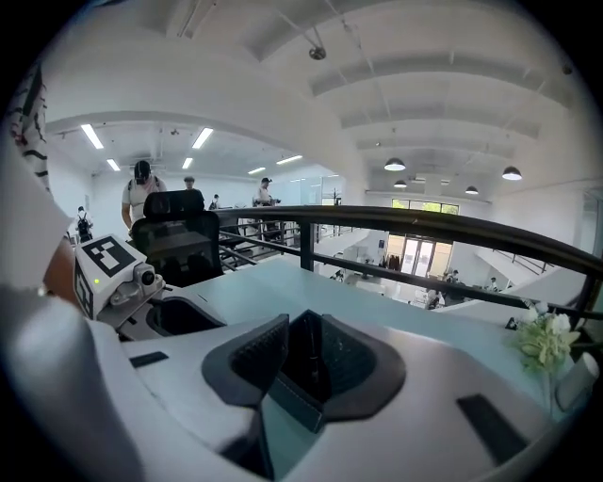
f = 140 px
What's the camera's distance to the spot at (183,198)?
Approximately 70.8 cm
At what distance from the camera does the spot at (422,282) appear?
Approximately 42.4 cm
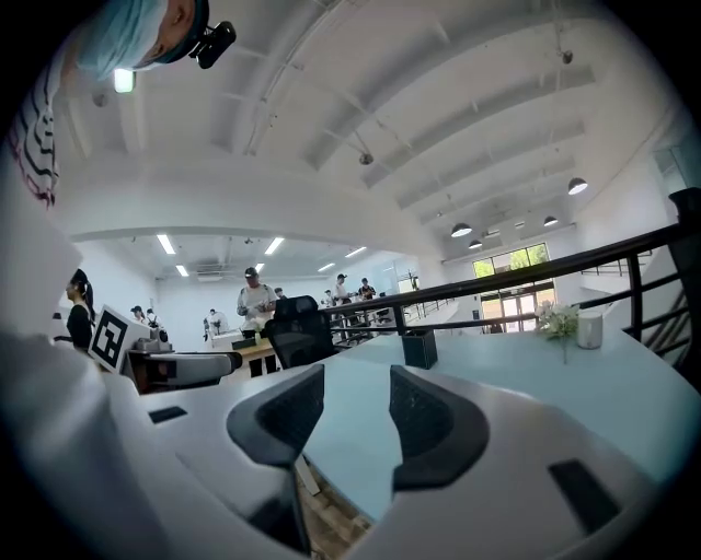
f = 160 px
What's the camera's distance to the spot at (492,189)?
Approximately 374.7 cm
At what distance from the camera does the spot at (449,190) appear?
Approximately 403.8 cm
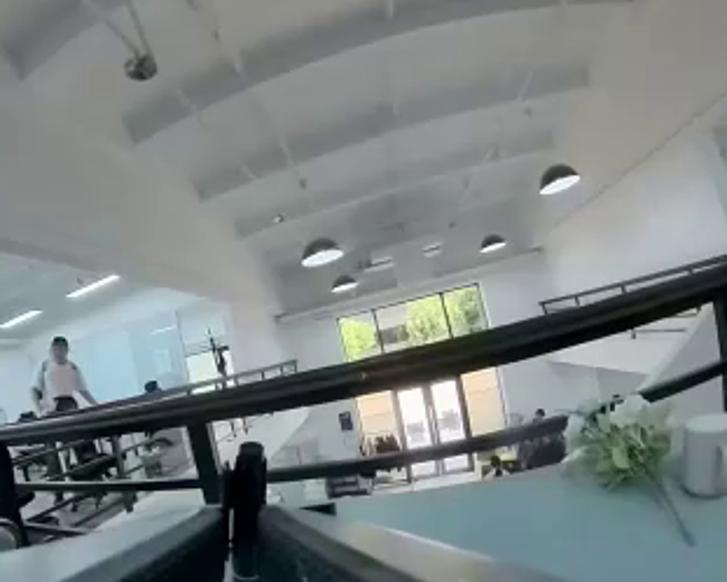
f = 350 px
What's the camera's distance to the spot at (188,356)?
Approximately 503.5 cm
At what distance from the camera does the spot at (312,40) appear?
Approximately 317.2 cm
